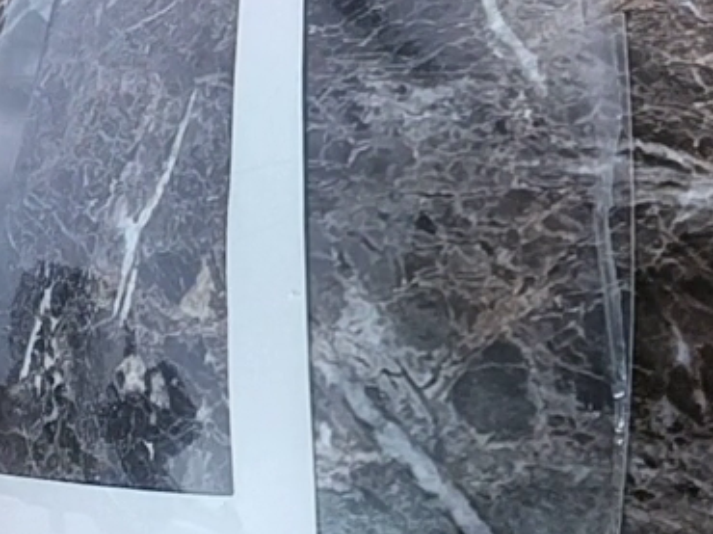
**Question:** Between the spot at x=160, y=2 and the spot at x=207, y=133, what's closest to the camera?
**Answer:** the spot at x=207, y=133

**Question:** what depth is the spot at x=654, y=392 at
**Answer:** roughly 95 millimetres

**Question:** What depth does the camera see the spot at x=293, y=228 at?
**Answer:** roughly 148 millimetres

